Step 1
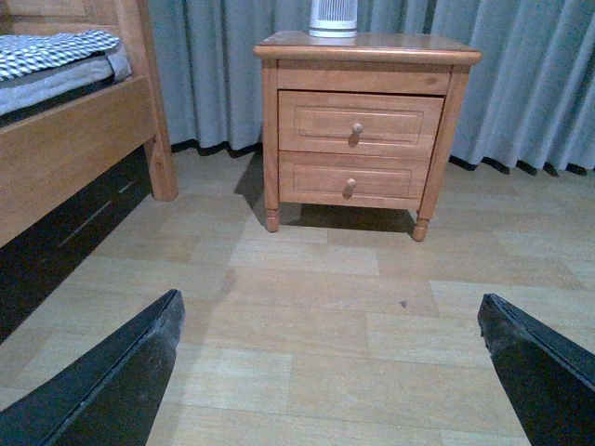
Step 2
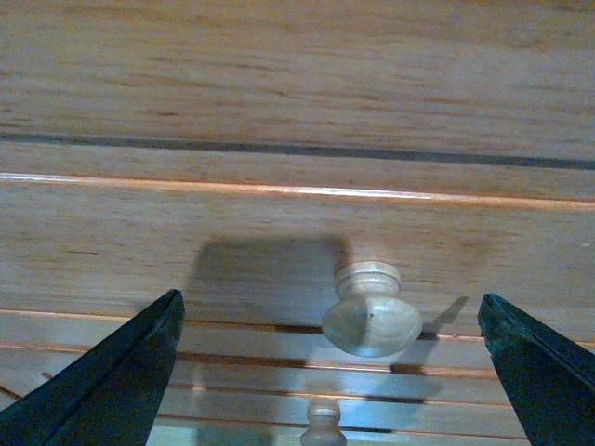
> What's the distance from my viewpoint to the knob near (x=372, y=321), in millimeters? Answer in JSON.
{"result_mm": 87}
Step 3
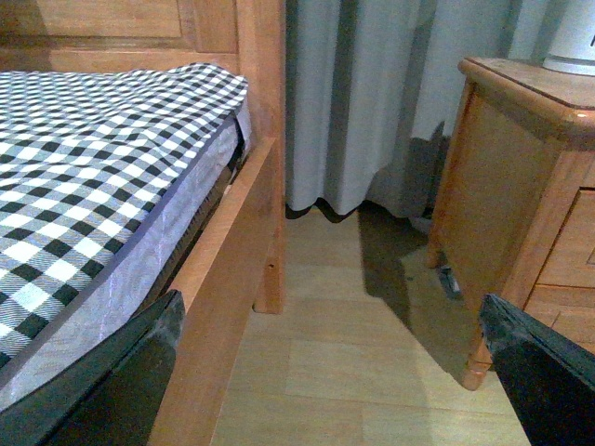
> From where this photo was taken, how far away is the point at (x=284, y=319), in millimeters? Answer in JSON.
{"result_mm": 790}
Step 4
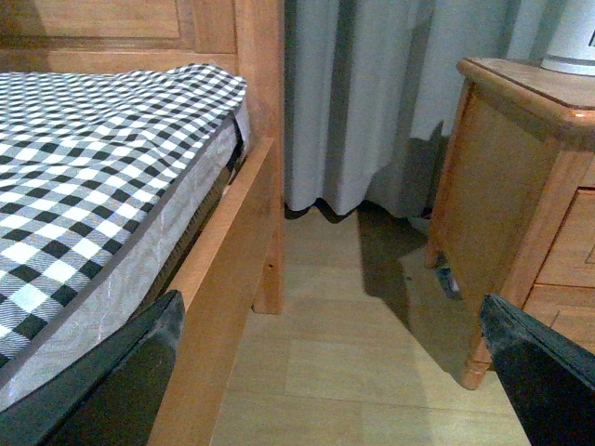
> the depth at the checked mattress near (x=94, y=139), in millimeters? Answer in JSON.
{"result_mm": 297}
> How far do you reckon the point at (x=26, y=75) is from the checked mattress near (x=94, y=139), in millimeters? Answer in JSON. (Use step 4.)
{"result_mm": 358}
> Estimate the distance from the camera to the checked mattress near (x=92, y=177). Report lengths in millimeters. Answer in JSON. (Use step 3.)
{"result_mm": 246}
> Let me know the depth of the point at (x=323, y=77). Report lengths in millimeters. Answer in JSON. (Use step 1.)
{"result_mm": 803}
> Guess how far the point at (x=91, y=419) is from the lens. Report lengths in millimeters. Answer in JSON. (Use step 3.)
{"result_mm": 64}
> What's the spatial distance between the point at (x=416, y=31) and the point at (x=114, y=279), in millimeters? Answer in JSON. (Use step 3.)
{"result_mm": 920}
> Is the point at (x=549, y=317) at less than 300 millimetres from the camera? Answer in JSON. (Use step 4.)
{"result": false}
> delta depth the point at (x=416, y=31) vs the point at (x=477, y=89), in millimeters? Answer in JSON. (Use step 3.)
{"result_mm": 195}
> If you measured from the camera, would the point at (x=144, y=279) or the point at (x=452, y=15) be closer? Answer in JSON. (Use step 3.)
{"result": "point at (x=144, y=279)"}
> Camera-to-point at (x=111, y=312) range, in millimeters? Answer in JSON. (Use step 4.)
{"result_mm": 214}
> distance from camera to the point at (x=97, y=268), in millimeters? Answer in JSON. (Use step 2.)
{"result_mm": 104}
